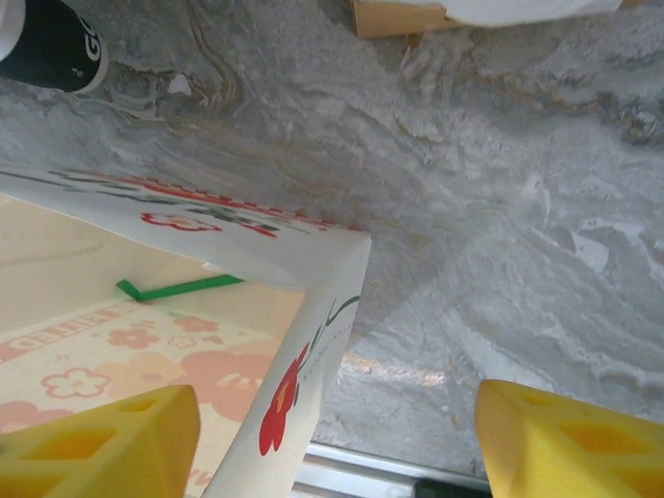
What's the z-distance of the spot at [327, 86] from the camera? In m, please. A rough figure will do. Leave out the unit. 0.33
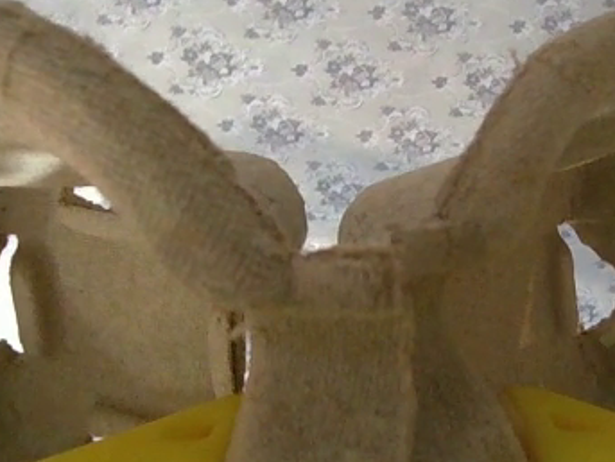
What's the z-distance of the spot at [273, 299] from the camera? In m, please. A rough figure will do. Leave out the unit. 0.07
